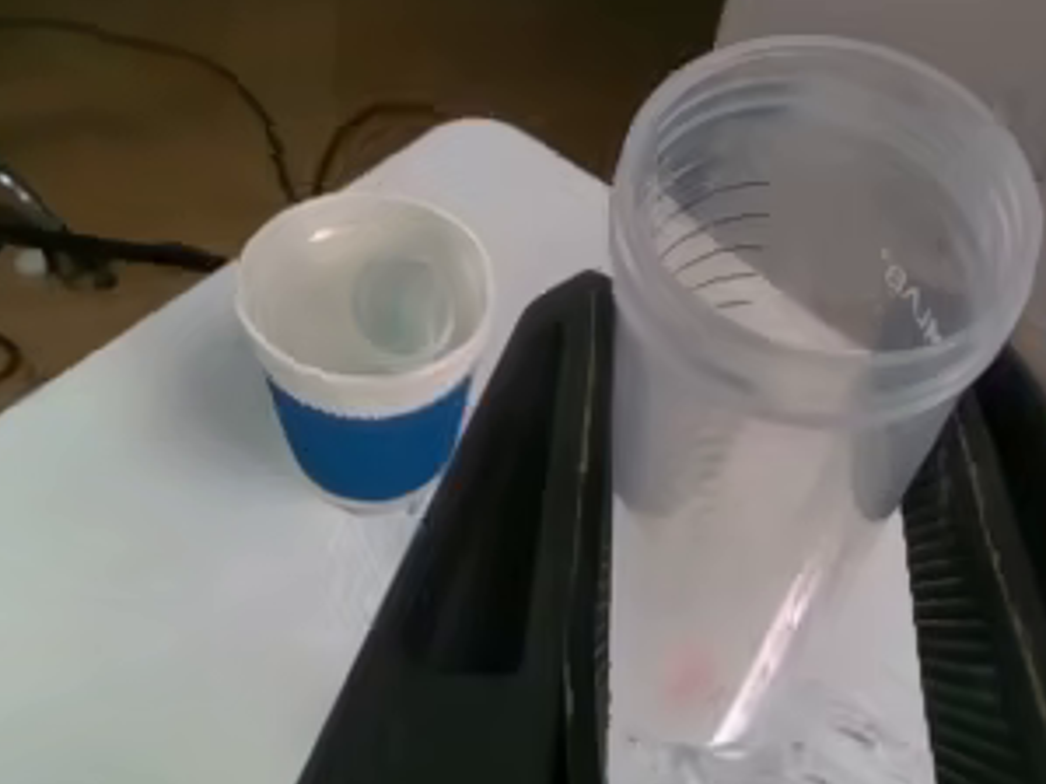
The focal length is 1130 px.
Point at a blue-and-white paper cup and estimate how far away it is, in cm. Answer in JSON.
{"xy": [365, 274], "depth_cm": 35.2}
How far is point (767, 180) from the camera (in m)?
0.109
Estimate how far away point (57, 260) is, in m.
1.351
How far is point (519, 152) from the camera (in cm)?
52.5
